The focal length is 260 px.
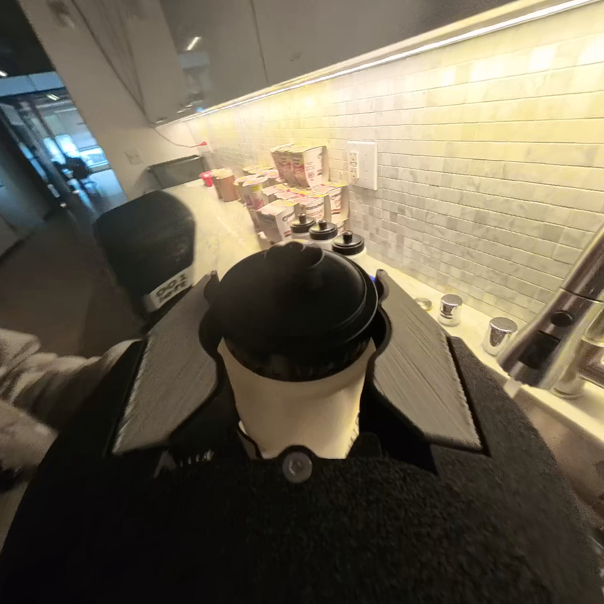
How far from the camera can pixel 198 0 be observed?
0.407 meters

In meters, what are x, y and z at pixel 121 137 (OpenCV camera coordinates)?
(-1.651, -1.502, 2.366)

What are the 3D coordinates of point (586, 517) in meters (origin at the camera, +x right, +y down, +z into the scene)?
(0.457, 0.347, 0.436)

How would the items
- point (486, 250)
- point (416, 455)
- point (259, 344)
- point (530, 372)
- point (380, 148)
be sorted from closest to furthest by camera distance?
point (416, 455) < point (259, 344) < point (530, 372) < point (486, 250) < point (380, 148)

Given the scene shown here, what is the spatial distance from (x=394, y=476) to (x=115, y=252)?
137mm

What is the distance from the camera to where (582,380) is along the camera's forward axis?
0.402 m

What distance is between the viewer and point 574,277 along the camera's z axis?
204 millimetres

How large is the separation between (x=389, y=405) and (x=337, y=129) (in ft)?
2.804

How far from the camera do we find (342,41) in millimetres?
219

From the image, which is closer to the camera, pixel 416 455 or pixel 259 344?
pixel 416 455

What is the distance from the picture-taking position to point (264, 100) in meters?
1.027

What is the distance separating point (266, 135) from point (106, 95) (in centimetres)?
210.6

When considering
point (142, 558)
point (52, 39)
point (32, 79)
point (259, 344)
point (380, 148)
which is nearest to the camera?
point (142, 558)

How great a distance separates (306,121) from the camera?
855mm

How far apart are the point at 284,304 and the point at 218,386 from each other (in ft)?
0.117

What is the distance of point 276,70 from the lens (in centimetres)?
31.9

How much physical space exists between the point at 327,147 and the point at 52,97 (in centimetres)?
666.7

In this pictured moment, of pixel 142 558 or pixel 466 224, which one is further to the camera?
pixel 466 224

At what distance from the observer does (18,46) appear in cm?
393.8

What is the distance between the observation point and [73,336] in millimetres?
2291

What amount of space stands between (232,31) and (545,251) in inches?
23.26

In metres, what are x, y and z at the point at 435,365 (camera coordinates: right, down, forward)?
(0.040, 0.019, 0.080)
